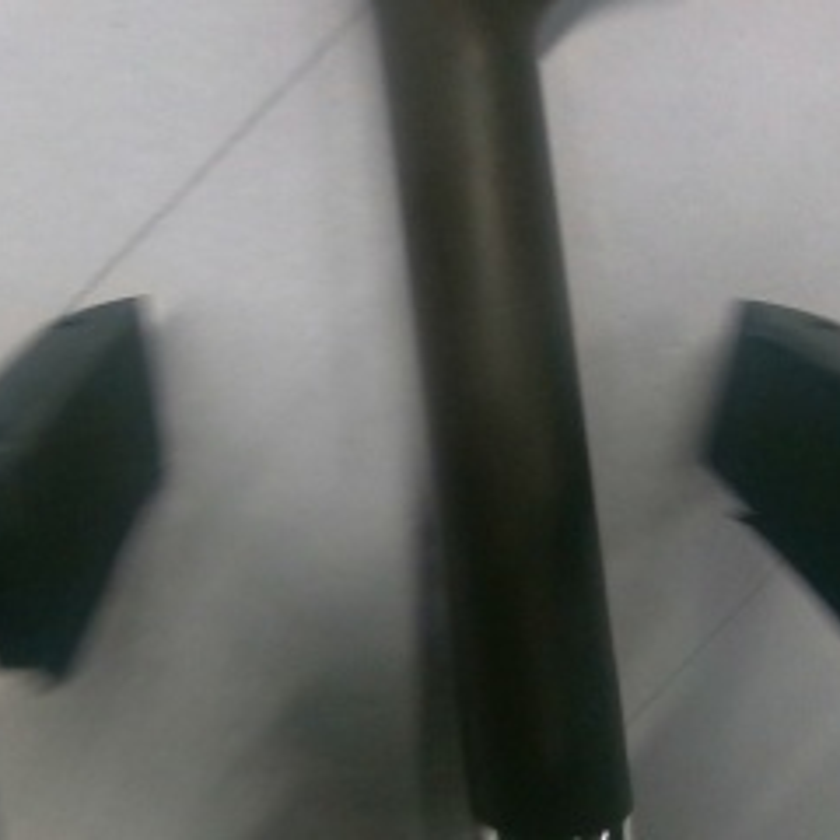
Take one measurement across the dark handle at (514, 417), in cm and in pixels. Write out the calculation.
True span ≈ 1.7 cm
Edges: (431, 427), (581, 410)
Span in pixels = √((581 - 431)² + (427 - 410)²) = 151 px
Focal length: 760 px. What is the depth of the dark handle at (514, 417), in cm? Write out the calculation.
Distance = focal length × true span / span in pixels = 760 × 1.7 / 151 = 8.6 cm
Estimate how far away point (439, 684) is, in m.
0.103
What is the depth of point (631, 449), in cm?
10.2
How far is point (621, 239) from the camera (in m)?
0.102
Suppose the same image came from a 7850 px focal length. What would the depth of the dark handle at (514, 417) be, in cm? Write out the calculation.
Distance = focal length × true span / span in pixels = 7850 × 1.7 / 151 = 88.4 cm
